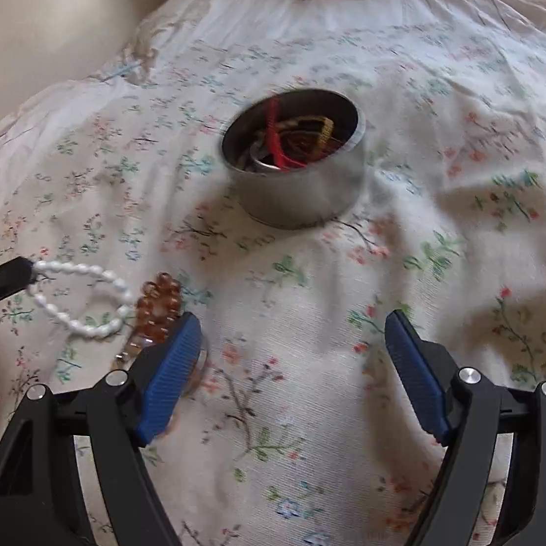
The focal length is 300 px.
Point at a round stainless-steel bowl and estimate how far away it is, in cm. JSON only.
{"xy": [303, 197], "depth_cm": 17.5}
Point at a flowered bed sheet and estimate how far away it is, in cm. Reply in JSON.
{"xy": [519, 215], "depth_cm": 12.4}
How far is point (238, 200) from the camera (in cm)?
22.7
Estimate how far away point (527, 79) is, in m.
0.178
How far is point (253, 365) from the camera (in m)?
0.139
